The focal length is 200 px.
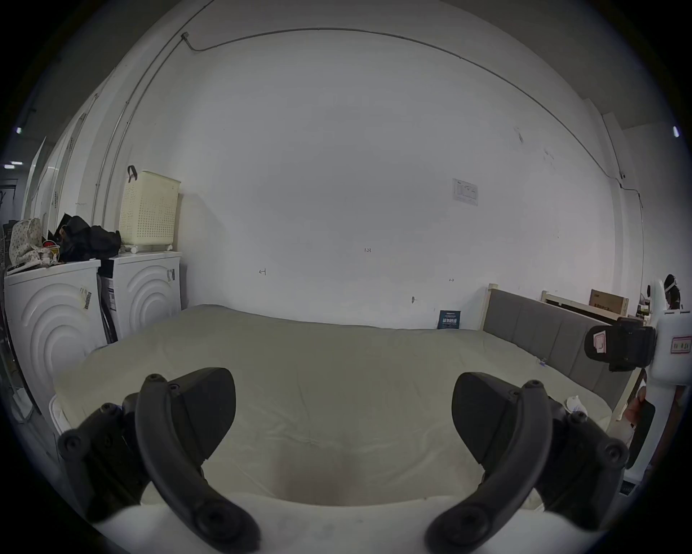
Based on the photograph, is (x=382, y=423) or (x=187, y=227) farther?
(x=187, y=227)

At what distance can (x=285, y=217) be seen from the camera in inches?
46.31

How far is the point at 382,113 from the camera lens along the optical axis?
1.10 meters

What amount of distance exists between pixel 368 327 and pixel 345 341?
10.98 inches

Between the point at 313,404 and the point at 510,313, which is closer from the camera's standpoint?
the point at 313,404

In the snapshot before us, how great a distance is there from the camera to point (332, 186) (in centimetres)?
116.6

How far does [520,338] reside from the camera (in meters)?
0.85

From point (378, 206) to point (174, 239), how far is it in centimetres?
146.2

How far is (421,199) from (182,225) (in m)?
1.67

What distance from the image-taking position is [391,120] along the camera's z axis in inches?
43.95

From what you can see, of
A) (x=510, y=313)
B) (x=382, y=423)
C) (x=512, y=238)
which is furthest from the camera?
(x=512, y=238)

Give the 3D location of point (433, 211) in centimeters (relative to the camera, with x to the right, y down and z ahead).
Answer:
(56.7, -43.4, 122.1)

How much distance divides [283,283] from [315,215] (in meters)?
0.46

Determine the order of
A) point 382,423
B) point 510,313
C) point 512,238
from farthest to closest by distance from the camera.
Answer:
point 512,238, point 510,313, point 382,423

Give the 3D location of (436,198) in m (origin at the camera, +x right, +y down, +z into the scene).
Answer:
(0.595, -0.526, 1.210)

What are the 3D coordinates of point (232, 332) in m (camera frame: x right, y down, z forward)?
(-0.547, 0.261, 0.868)

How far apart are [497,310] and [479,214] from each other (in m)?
0.69

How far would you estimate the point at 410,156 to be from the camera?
1.16 metres

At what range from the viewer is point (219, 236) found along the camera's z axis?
46.03 inches

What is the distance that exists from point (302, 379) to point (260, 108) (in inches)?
65.66

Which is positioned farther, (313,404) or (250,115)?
(250,115)

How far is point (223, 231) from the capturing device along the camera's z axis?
1.17m

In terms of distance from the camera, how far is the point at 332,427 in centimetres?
41.9
